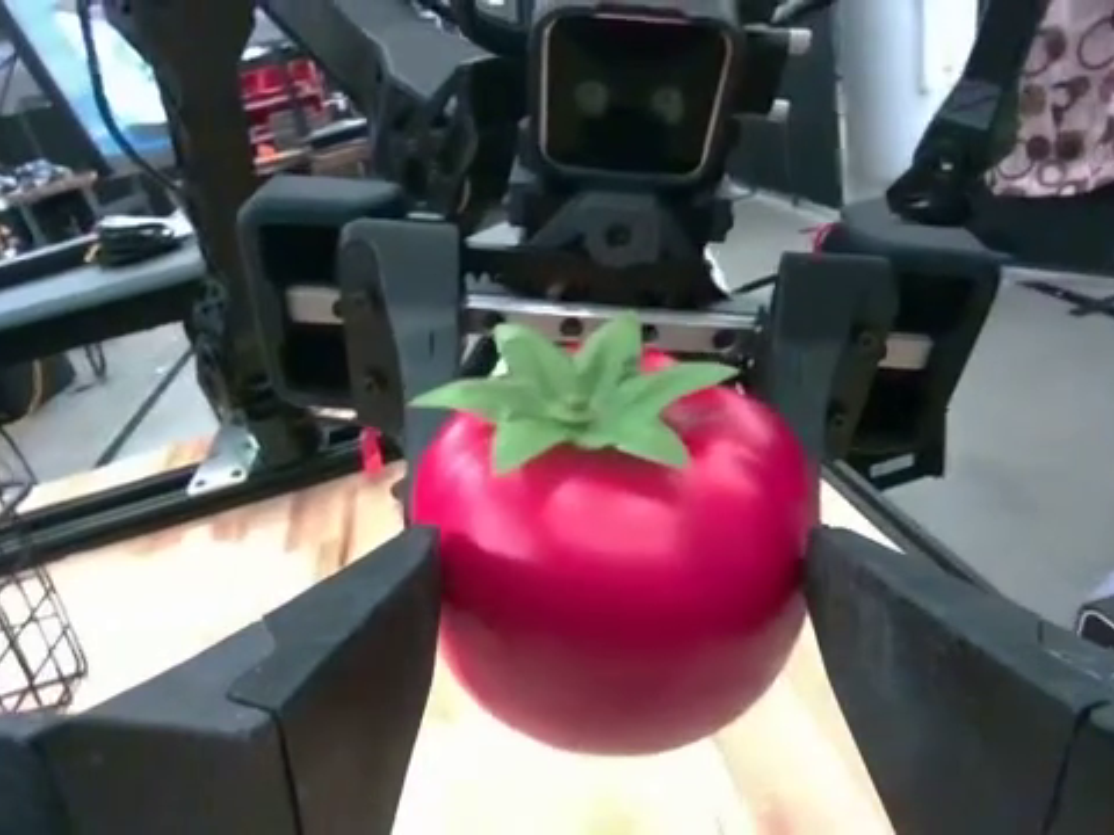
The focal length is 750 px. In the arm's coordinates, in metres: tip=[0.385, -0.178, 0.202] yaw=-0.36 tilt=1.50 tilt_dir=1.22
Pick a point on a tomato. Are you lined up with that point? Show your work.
Tomato: at (613, 548)
Going straight down, the gripper lands at: (628, 555)
Offset right in the picture ≈ -0.002 m
Offset up in the picture ≈ -0.009 m
Picture right, in the arm's axes = (cos(yaw), sin(yaw)) = (cos(-0.36), sin(-0.36)) = (0.936, -0.352)
Picture up, in the arm's axes = (-sin(yaw), cos(yaw)) = (0.352, 0.936)
Move = offset right × picture right + offset up × picture up = -0.002 × (0.936, -0.352) + (-0.009) × (0.352, 0.936) = (-0.005, -0.008) m
Target = tip + move = (0.385, -0.178) + (-0.005, -0.008) = (0.380, -0.186) m
Distance to move = √((-0.005)² + (-0.008)²) = 0.009 m
Lined up (within 0.02 m)? 0.009 < 0.02, so yes
